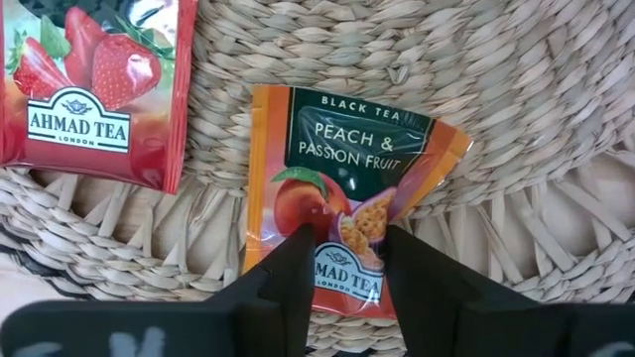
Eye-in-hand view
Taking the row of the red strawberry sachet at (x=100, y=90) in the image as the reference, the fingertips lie below it.
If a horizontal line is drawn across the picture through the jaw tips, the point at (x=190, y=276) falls below it.
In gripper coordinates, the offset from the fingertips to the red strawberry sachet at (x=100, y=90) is 8 centimeters to the left, 5 centimeters up and 1 centimeter forward.
